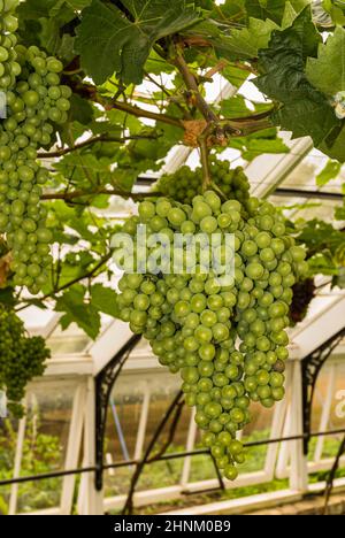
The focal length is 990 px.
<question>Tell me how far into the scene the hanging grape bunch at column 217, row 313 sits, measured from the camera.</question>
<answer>0.889 m</answer>
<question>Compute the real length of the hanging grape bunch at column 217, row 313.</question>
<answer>0.267 m</answer>
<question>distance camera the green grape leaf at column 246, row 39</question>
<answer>0.977 m</answer>
